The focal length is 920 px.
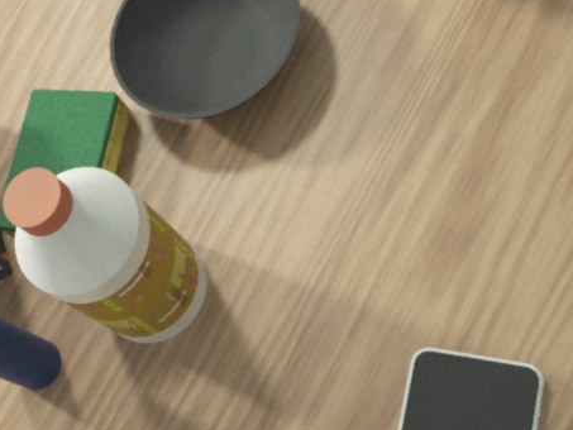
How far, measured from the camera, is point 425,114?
556 millimetres

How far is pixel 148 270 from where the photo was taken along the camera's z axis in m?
0.477

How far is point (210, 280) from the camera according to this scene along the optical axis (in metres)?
0.553

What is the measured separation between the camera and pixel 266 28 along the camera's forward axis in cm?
60.1

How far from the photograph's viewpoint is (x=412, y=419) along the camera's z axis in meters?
0.485

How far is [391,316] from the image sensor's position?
20.33 inches

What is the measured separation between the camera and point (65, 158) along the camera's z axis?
582 mm

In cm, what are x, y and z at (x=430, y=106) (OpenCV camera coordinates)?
(8.5, -6.4, 55.7)

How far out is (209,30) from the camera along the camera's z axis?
0.614m

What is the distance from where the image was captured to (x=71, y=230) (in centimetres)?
43.9
